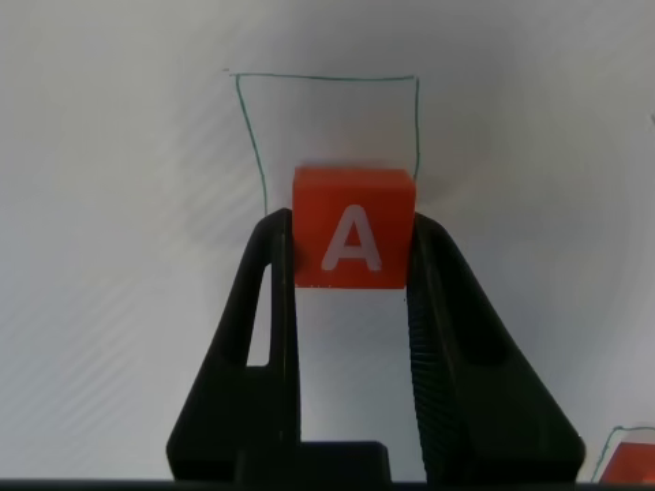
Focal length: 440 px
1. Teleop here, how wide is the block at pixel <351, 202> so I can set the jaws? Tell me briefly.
Just about 2.9 centimeters.
